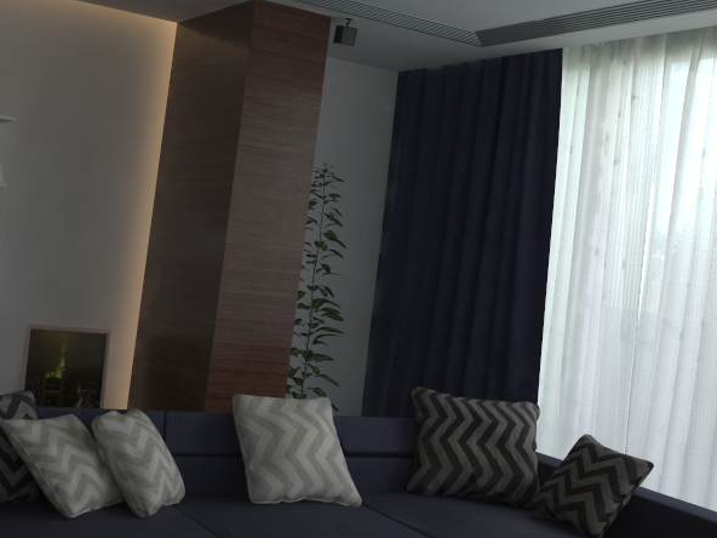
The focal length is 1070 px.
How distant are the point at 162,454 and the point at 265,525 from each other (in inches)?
17.8

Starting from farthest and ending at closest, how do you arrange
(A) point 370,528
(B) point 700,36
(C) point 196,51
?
1. (C) point 196,51
2. (B) point 700,36
3. (A) point 370,528

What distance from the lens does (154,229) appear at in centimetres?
620

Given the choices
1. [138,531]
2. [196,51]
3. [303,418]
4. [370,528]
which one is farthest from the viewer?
[196,51]

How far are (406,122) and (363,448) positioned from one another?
2.81 meters

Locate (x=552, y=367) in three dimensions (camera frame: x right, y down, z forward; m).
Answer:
(1.03, 0.52, 5.81)

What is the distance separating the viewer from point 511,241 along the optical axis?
6.06 metres

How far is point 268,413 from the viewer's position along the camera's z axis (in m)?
4.35

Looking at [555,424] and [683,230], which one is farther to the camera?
[555,424]

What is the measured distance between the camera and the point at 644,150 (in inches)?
211

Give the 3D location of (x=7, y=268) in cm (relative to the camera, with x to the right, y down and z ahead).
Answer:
(-197, 0, 595)

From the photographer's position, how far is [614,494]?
4359 millimetres

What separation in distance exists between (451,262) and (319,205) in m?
0.97

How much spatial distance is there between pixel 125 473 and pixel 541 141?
317cm

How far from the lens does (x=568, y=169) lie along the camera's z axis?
5.79 meters

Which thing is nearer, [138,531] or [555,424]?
[138,531]

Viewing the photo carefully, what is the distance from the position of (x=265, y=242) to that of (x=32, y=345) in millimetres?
1585

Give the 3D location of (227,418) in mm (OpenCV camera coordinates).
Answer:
(-537, 606, 4403)

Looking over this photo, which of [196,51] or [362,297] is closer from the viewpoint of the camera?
[196,51]

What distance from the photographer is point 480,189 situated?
627 cm

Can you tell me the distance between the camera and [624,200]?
5.48m

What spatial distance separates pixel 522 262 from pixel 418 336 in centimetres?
100

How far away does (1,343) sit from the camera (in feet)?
19.6
